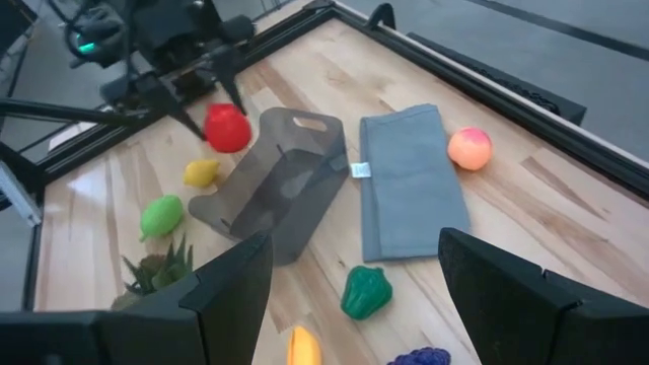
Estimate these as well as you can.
If only a small saucer is free to put one down on, which would fit on it more easily, the pink-orange peach near (470, 143) or the grey-blue cloth near (411, 192)? Answer in JSON. Answer: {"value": "the pink-orange peach"}
Hit the yellow lemon near (201, 168) from its left side, as seen in the image: would it move toward the picture's middle? Answer in JSON. Answer: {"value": "yes"}
If an object sitting exactly at the photo's centre swapped places with the pink-orange peach near (470, 143), which way would that object move, right or left? Answer in JSON. Answer: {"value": "right"}
To bring the pink-orange peach near (470, 143) to the middle of the view, should the image content be dragged left or right? Answer in JSON. Answer: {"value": "left"}
